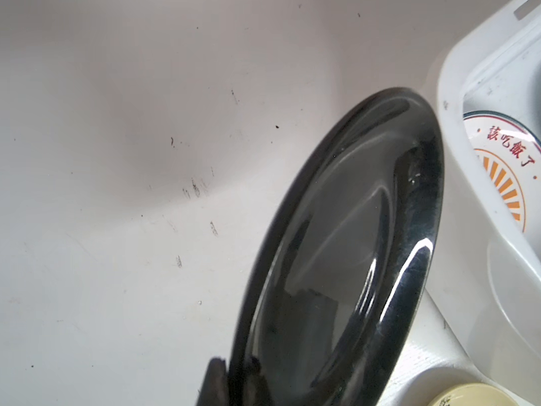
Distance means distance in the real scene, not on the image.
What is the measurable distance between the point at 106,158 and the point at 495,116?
38.2 cm

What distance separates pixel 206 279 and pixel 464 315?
22.5 centimetres

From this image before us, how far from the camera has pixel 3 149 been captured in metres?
0.248

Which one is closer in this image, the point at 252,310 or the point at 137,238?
the point at 252,310

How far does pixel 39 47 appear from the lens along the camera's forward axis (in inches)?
10.20

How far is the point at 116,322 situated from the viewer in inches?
10.70

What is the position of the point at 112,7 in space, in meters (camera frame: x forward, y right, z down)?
(0.279, -0.142, -0.164)

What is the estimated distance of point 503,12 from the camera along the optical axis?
21.2 cm

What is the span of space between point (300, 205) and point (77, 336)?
10.10 inches

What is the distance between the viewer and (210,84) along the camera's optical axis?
0.305 metres

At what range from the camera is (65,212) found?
0.262 meters

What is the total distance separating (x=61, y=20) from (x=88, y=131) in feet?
0.310

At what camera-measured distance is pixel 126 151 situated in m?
0.279

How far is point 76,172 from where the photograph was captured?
0.266m

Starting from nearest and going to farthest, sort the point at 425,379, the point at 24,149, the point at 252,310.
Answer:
1. the point at 252,310
2. the point at 24,149
3. the point at 425,379

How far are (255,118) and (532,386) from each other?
301 mm

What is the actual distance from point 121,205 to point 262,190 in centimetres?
12.6

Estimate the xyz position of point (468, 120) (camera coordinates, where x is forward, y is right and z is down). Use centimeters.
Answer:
(36.0, 19.6, -7.9)

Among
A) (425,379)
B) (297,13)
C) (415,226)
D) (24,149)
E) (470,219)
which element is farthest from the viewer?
(425,379)

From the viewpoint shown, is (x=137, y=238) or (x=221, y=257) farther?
(x=221, y=257)

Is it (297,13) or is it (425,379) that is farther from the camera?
(425,379)

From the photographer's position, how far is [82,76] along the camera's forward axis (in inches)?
10.59

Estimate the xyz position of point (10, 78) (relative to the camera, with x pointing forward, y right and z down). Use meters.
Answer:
(0.251, -0.216, -0.096)
